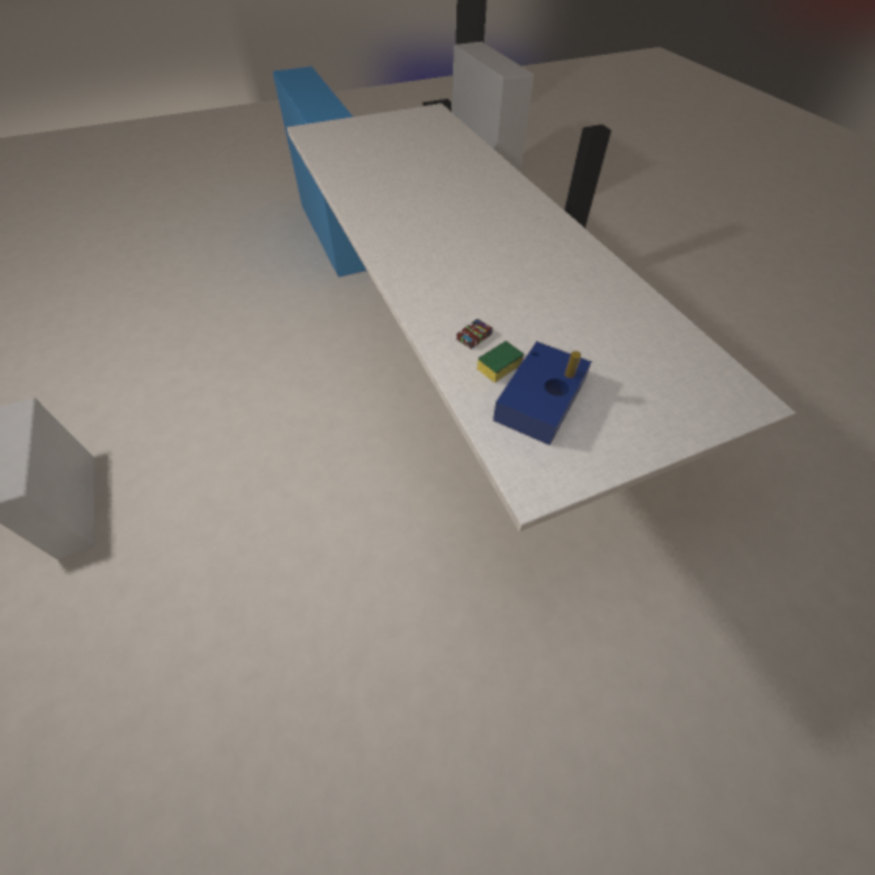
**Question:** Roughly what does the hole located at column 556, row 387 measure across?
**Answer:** 5.1 cm

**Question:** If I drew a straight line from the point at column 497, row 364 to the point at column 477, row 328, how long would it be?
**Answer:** 14.5 cm

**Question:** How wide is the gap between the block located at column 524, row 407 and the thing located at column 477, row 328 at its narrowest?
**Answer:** 12.7 cm

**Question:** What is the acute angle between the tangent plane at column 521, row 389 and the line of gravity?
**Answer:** 90°

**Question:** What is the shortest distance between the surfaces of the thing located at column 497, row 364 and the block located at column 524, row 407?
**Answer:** 1.4 cm

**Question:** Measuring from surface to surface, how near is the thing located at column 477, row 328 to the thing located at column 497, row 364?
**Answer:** 5.5 cm

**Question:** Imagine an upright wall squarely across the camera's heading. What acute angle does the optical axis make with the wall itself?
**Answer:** 37°

